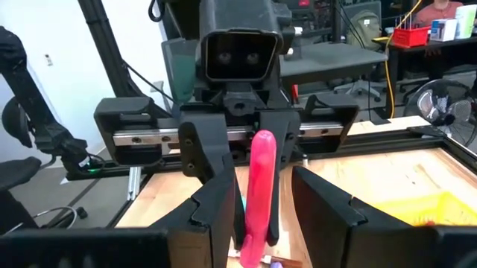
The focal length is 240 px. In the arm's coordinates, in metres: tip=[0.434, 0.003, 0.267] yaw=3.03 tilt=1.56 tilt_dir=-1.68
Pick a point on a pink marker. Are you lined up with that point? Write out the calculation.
Pink marker: pixel (261, 175)
Where the gripper would land if lowered vertically: (275, 226)
Offset right in the picture ≈ -0.003 m
Offset up in the picture ≈ -0.011 m (measured parallel to the ground, though from here the point appears above the landing spot)
Picture right, in the arm's axes = (cos(yaw), sin(yaw)) = (cos(3.03), sin(3.03)) = (-0.994, 0.111)
Picture up, in the arm's axes = (-sin(yaw), cos(yaw)) = (-0.111, -0.994)
Move = offset right * picture right + offset up * picture up = -0.003 * (-0.994, 0.111) + (-0.011) * (-0.111, -0.994) = (0.004, 0.011) m
Target = tip + move = (0.434, 0.003) + (0.004, 0.011) = (0.438, 0.014) m
Distance to move = sqrt(0.004^2 + 0.011^2) = 0.012 m
Lined up (within 0.02 m)? 0.012 < 0.02, so yes
